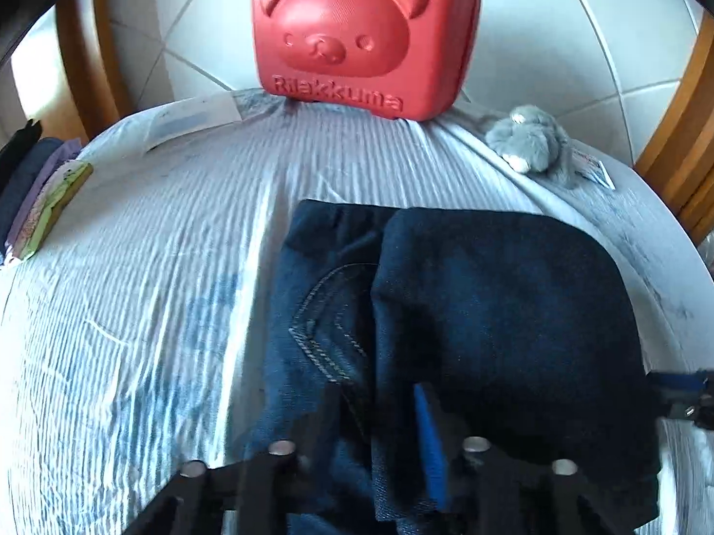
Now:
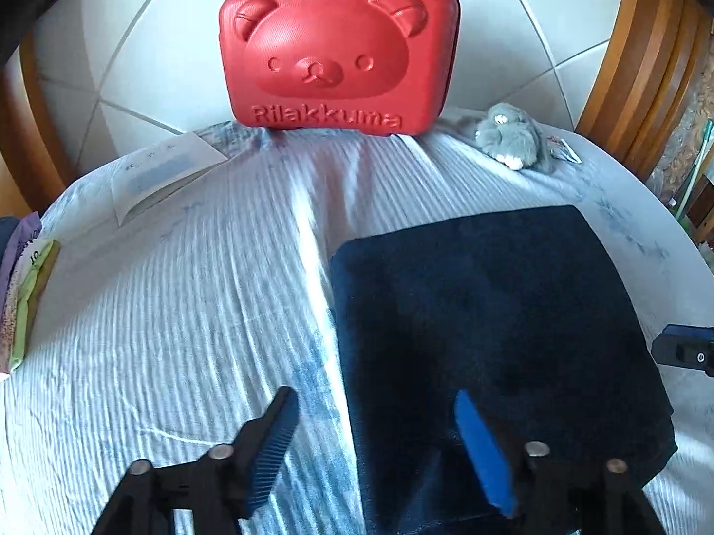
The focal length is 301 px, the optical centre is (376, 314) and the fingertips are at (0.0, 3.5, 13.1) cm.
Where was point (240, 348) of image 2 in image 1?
[166, 275]
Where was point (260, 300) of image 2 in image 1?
[197, 240]
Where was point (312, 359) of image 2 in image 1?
[207, 297]
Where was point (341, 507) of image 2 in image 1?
[170, 426]
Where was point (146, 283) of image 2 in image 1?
[134, 211]
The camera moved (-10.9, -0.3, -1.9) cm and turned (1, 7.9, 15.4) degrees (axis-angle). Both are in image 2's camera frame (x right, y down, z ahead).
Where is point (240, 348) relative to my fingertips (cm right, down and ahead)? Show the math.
Match in image 1: (166, 275)
Lens distortion: too large to triangulate
Depth ~ 20.0 cm
Right of the camera ~ -9.8 cm
Down from the camera ~ 2.4 cm
Offset = (right, down, depth) - fingertips = (-9.8, 2.4, 20.0) - (0.0, 3.5, 13.1) = (-9.8, -1.1, 6.9) cm
Between the fingers? no
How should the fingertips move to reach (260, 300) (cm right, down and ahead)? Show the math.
Match in image 1: (197, 240)
Lens distortion: too large to triangulate
Depth ~ 22.2 cm
Right of the camera ~ -9.0 cm
Down from the camera ~ -1.1 cm
Offset = (right, down, depth) - fingertips = (-9.0, -1.1, 22.2) - (0.0, 3.5, 13.1) = (-9.0, -4.6, 9.1) cm
Between the fingers? no
